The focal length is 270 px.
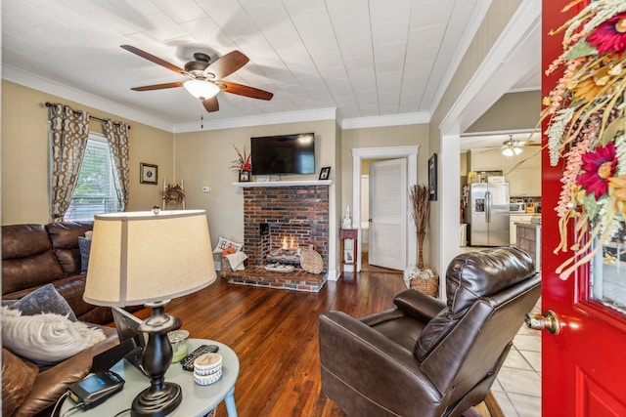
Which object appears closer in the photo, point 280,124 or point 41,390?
point 41,390

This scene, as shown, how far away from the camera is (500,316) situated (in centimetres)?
108

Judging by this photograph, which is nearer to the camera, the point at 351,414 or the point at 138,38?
the point at 351,414

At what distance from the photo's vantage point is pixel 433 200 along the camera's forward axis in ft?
12.1

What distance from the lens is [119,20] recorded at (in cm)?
215

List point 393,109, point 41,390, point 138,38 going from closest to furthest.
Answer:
point 41,390
point 138,38
point 393,109

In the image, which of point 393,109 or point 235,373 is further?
point 393,109

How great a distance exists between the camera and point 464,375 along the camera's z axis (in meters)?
1.15

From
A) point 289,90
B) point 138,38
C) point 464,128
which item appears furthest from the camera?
point 289,90

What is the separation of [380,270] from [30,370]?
4.23 meters

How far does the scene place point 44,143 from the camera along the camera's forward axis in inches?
122

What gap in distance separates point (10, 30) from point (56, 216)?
1880mm

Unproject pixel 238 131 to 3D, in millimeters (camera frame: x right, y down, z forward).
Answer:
(-1242, -1282, 4539)

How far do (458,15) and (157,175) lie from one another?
4576 millimetres

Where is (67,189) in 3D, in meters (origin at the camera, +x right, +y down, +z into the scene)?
(-2.93, -0.22, 3.27)

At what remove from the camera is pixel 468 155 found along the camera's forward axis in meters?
6.99

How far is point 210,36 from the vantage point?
2.36 m

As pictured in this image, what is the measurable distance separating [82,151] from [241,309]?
9.06 feet

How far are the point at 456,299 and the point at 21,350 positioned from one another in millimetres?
1908

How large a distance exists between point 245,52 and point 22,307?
248 cm

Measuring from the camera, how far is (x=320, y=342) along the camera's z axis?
1574mm

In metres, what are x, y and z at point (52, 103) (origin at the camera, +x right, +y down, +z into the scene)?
(-3.02, -1.22, 3.16)

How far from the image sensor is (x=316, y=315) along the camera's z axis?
2895mm
